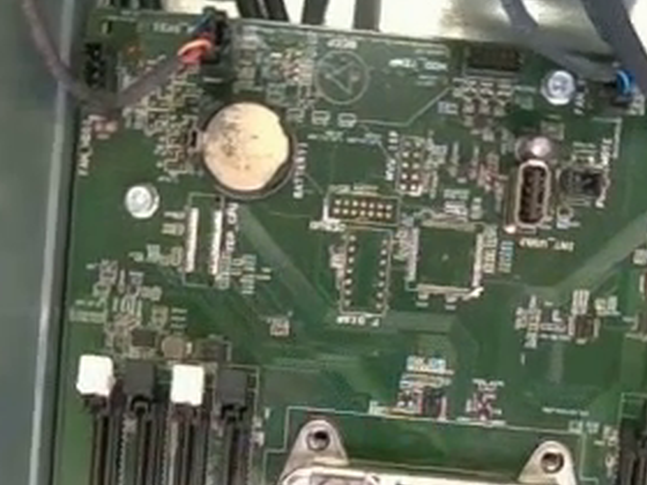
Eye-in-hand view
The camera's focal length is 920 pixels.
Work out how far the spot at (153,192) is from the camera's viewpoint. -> approx. 22.1 cm
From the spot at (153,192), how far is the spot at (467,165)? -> approx. 7.5 cm
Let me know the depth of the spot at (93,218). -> approx. 22.3 cm
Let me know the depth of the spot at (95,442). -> approx. 21.6 cm
